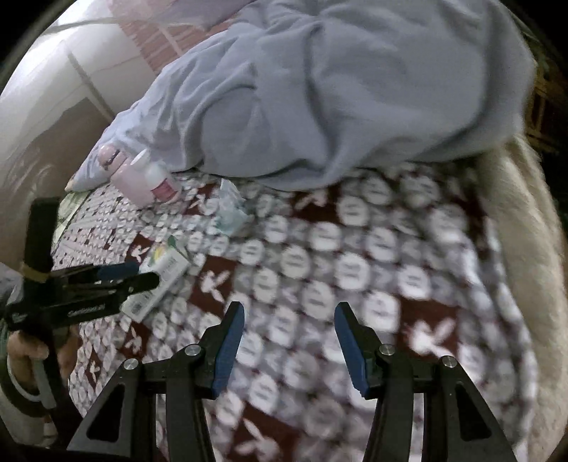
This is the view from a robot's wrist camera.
> From this vantage point, how far off is the surface at x=252, y=311?
[A] 5 inches
[B] 7 inches
[C] 3 inches
[B] 7 inches
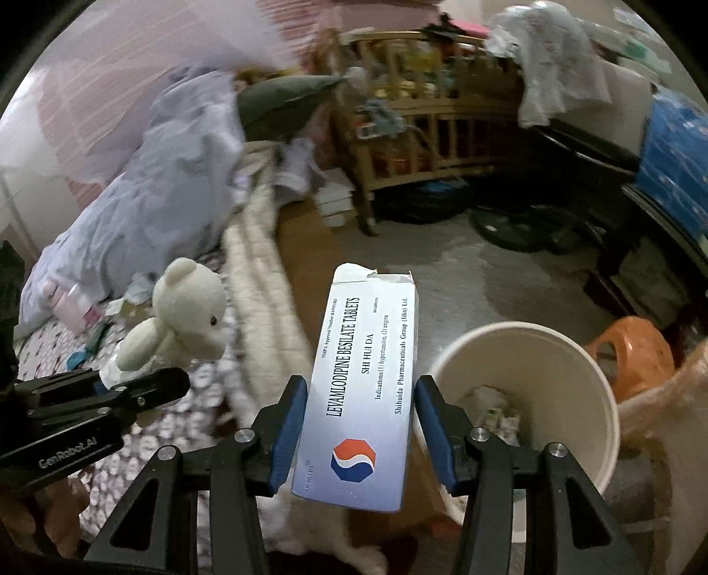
> From this vantage point, how far off is the surface at x=164, y=151?
[A] 21 inches
[B] 11 inches
[C] 5 inches
[B] 11 inches
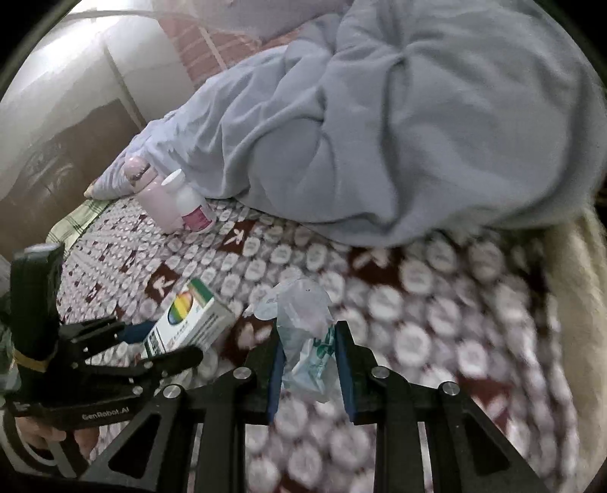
> From this vantage point, how far off is the surface at x=417, y=310?
[A] 25 inches
[B] 6 inches
[C] 3 inches
[D] 13 inches
[B] 6 inches
